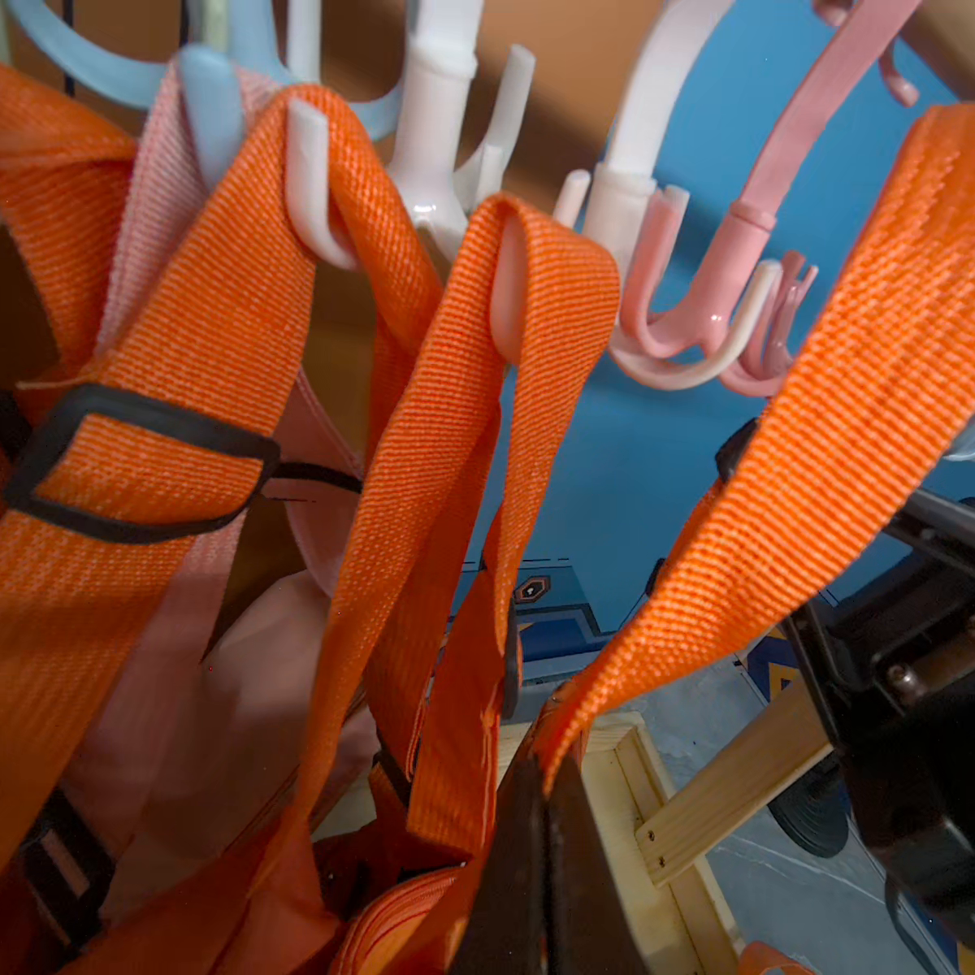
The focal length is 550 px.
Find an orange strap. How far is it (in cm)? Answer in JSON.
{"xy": [964, 249], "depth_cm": 6.5}
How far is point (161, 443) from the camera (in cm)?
10.7
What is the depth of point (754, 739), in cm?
44.1
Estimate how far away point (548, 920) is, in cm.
6.3
